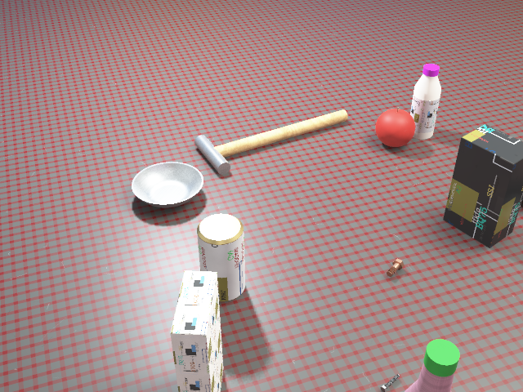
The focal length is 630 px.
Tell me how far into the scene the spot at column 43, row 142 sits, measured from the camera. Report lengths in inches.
50.9

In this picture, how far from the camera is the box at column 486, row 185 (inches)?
38.9

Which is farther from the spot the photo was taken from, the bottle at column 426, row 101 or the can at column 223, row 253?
bottle

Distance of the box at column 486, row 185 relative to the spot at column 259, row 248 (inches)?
14.6

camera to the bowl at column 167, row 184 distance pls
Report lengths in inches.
46.1

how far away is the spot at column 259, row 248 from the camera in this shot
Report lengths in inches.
40.8

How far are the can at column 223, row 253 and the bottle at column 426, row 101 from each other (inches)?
23.1

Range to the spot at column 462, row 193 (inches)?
40.7

